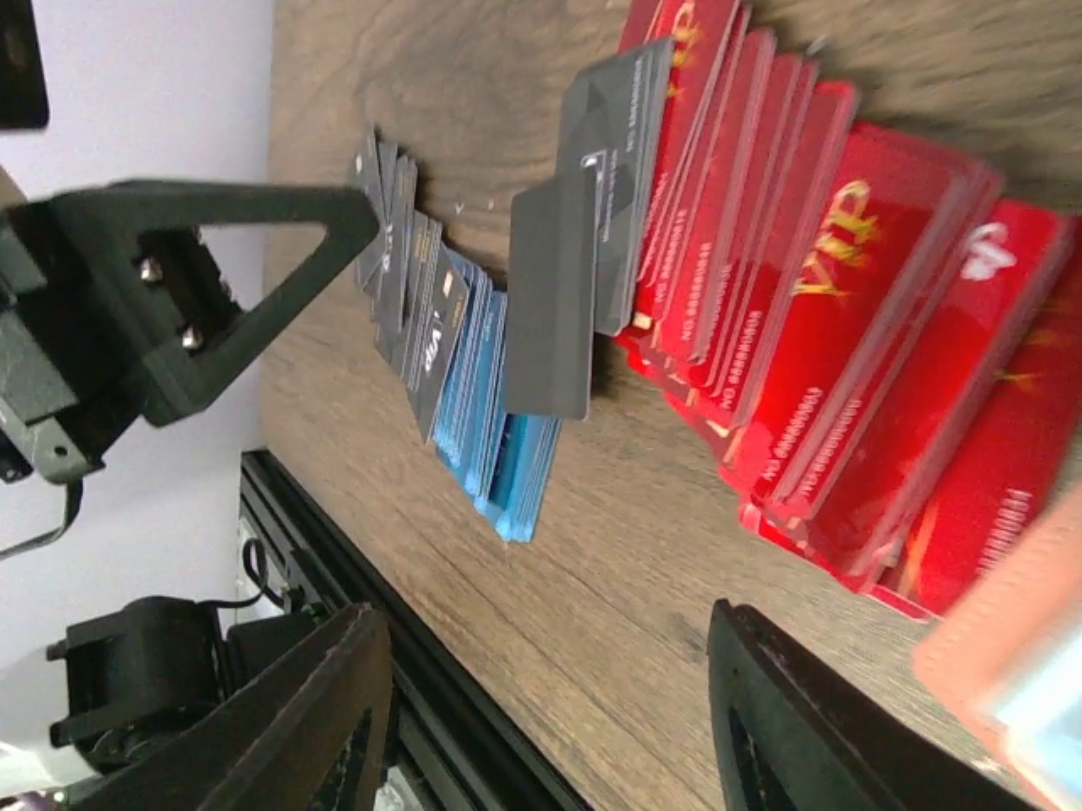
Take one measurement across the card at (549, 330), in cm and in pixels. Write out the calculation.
Physical size ≈ 8.6 cm
Edges: (547, 414), (554, 177)
Size in pixels = √((554 − 547)² + (414 − 177)²) = 237 px
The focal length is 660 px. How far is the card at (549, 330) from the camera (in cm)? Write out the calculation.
Depth = focal length × physical size ÷ size in pixels = 660 × 8.6 ÷ 237 = 23.9 cm
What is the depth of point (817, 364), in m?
0.16
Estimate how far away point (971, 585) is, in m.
0.14
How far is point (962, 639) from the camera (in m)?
0.14
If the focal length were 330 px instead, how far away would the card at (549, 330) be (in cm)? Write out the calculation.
Depth = focal length × physical size ÷ size in pixels = 330 × 8.6 ÷ 237 = 12.0 cm
